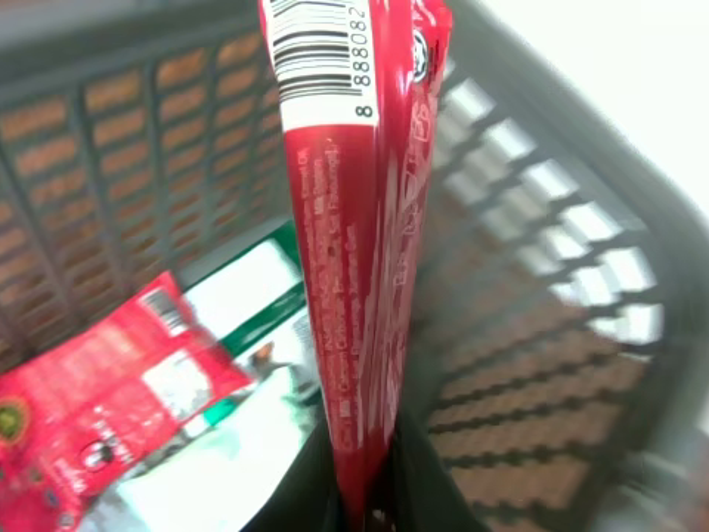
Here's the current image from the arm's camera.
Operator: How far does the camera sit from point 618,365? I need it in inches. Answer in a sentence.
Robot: From the lens, point 618,365 is about 9.9 in away.
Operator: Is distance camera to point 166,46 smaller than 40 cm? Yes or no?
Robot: Yes
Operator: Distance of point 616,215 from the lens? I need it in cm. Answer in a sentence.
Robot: In camera coordinates, point 616,215 has a depth of 27.5 cm.
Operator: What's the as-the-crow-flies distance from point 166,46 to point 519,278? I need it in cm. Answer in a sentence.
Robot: The distance of point 166,46 from point 519,278 is about 26.0 cm.
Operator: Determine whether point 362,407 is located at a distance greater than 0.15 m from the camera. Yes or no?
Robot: No
